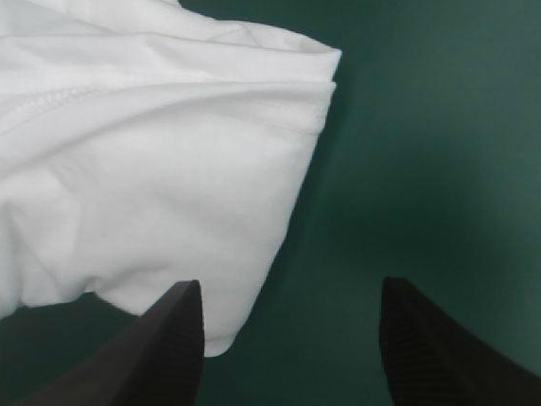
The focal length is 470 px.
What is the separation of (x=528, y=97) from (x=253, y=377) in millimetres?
160

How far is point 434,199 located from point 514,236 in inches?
1.21

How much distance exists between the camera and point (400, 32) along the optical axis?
0.180m

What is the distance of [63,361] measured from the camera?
0.820 ft

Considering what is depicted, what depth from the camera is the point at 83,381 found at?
0.077 m

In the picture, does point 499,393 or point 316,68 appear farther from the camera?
point 316,68

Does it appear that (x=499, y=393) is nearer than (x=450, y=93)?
Yes

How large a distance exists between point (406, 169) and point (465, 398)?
0.123 meters

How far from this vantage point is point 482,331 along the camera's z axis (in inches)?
7.02

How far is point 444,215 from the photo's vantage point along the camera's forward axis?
0.179 m

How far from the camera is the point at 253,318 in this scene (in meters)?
0.211

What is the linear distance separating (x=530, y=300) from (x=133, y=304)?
0.160m

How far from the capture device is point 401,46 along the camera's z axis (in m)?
0.179

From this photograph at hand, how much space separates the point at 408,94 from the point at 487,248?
0.066 meters

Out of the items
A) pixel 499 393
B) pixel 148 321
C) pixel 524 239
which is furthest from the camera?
pixel 524 239

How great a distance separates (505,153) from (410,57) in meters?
0.050

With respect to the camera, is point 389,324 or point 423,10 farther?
point 423,10

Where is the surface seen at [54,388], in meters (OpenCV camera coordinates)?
(-0.034, 0.029, 0.075)

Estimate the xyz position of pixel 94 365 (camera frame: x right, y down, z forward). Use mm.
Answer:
(-30, 28, 82)

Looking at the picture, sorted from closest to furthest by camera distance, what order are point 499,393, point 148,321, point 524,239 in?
1. point 499,393
2. point 148,321
3. point 524,239

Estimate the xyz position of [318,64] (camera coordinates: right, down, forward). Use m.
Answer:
(0.019, -0.054, 0.180)

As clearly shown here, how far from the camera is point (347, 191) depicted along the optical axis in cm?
19.2

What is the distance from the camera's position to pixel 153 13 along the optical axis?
20.8 centimetres
